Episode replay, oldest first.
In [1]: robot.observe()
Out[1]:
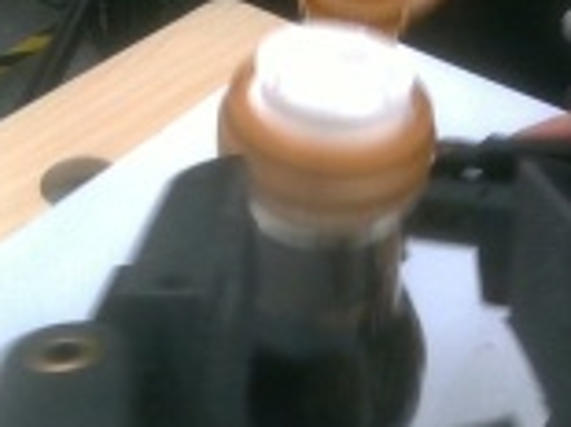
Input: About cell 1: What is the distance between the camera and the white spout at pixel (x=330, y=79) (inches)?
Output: 5.5
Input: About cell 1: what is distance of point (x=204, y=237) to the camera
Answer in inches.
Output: 3.3
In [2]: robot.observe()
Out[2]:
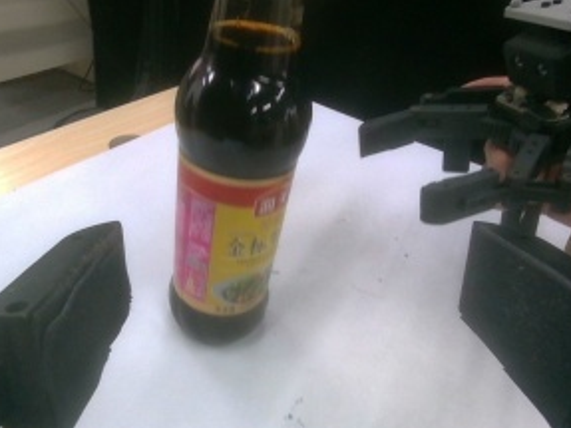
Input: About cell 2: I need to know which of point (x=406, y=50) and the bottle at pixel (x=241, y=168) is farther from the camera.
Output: point (x=406, y=50)
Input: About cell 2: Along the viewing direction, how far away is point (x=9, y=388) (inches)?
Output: 2.3
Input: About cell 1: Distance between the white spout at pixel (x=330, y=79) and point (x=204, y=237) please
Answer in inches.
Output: 2.4
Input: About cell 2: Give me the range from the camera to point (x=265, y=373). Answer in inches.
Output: 10.6
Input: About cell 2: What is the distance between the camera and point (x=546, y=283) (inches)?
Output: 3.0
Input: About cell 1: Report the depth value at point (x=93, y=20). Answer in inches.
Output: 62.6
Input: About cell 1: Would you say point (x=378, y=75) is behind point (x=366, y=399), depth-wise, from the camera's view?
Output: Nope
